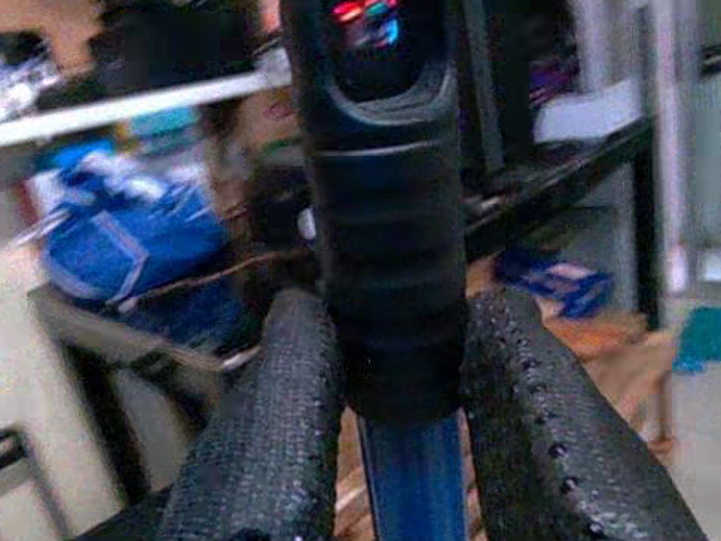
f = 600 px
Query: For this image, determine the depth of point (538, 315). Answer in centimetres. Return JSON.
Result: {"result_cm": 9.5}
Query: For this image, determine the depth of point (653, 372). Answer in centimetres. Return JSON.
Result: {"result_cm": 87.6}
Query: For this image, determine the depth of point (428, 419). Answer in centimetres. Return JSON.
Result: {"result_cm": 9.8}
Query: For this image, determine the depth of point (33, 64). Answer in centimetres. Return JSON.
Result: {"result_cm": 137.2}
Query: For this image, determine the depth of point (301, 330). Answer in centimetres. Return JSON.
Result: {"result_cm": 8.9}
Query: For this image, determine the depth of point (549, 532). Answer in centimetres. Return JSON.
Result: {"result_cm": 6.1}
